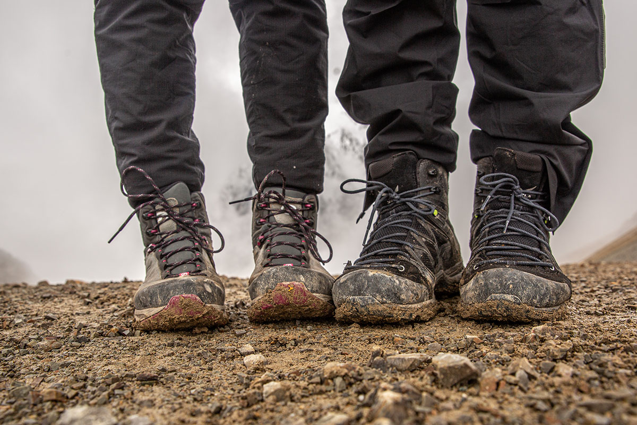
| the muddy boot sole at (x=510, y=311) camera range | 21.9in |
| the pink-accented hiking boot at (x=176, y=262) vs the small rock at (x=453, y=369) farther | The pink-accented hiking boot |
| estimated depth of the hiking boot at (x=513, y=245) | 23.9in |
| depth to the spot at (x=481, y=201) | 26.0in |
| point-to-point distance the small rock at (x=453, y=369)–the pink-accented hiking boot at (x=176, y=262) | 14.1in |
| range the muddy boot sole at (x=510, y=311) to the hiking boot at (x=513, y=245) | 3.2in |
| Distance (the spot at (x=285, y=73), the spot at (x=481, y=201)) | 11.4in |
